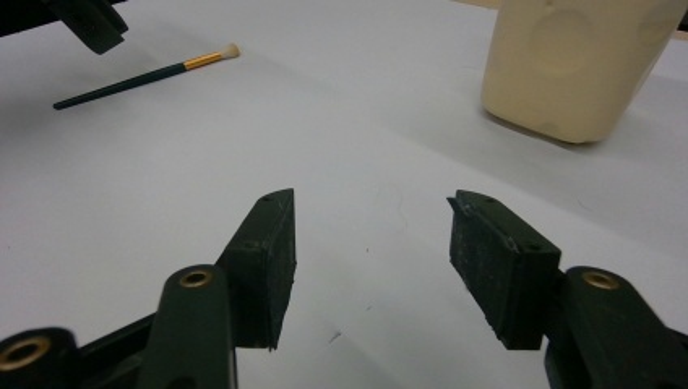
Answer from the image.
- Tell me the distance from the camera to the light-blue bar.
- Can't see any light-blue bar.
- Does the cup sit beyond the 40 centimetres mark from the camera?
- No.
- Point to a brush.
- (146,76)
